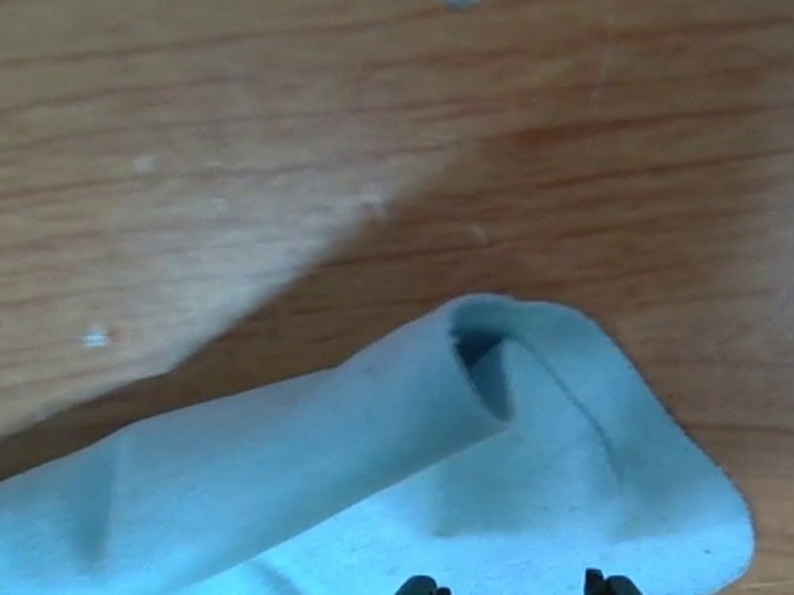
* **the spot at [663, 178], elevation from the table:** 0.0 cm
